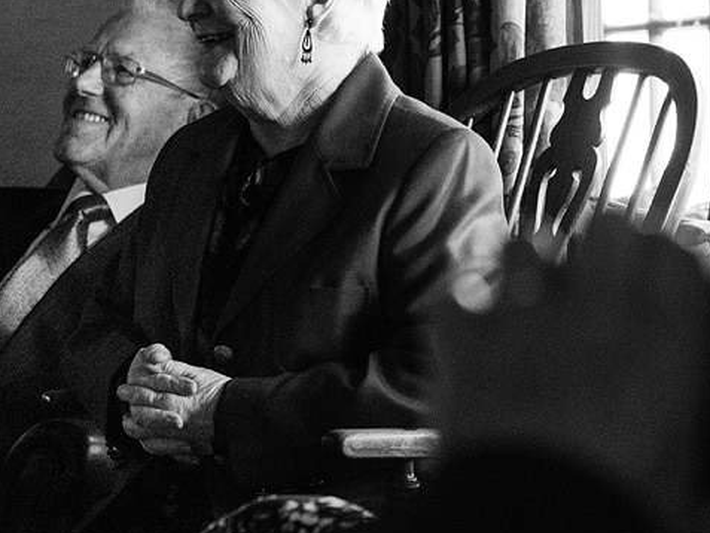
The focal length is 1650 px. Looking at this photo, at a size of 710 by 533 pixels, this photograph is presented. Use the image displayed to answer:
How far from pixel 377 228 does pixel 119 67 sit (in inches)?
42.4

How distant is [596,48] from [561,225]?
291mm

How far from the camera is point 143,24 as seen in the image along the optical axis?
291cm

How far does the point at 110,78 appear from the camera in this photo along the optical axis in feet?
9.36

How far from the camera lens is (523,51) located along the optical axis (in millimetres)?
2969

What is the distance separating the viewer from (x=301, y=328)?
1.92 metres

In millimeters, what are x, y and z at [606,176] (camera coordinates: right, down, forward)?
(336, -120, 2184)

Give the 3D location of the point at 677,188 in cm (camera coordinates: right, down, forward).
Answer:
(41, -10, 206)

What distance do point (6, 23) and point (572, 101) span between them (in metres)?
1.88

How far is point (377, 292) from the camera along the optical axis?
1926 mm

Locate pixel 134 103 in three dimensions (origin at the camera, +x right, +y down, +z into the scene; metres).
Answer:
(-0.37, -0.28, 2.84)

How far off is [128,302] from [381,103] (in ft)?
1.53

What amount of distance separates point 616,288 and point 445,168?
4.54 ft

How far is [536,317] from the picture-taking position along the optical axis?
1.88 ft

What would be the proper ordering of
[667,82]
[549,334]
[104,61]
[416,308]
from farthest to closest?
1. [104,61]
2. [667,82]
3. [416,308]
4. [549,334]

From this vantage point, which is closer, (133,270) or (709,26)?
(133,270)

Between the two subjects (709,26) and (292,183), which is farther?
(709,26)

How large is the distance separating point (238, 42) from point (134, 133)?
30.0 inches

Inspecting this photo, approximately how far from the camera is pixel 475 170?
6.43ft

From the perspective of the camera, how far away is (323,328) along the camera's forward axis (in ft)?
6.27

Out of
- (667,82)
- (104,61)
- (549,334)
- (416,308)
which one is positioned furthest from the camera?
(104,61)

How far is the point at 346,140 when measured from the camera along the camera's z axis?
2007mm
